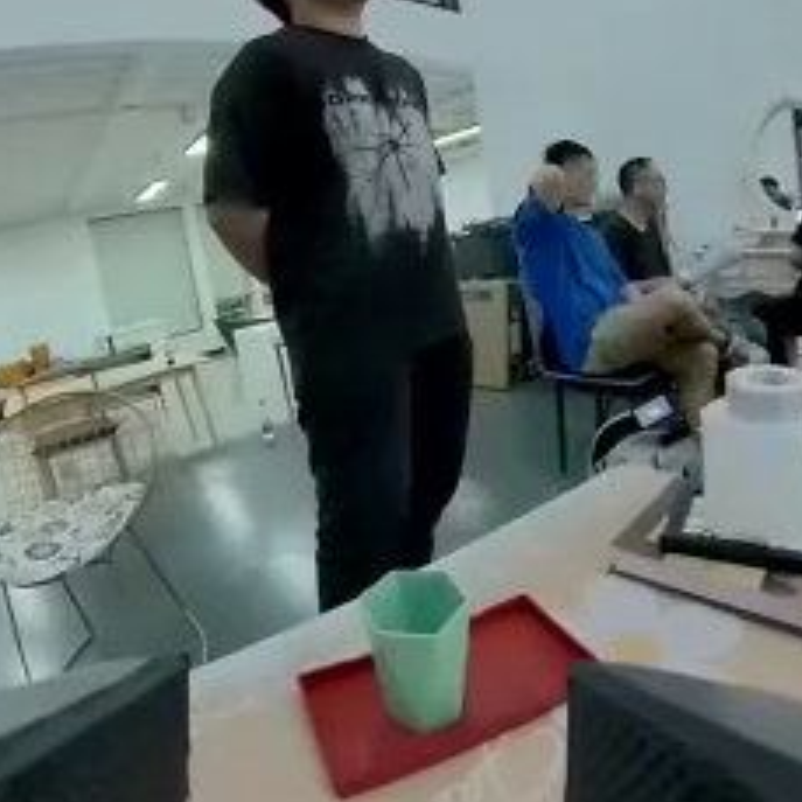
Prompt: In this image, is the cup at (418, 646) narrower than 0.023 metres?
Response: No.

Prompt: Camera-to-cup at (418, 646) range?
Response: Roughly 0.284 metres.

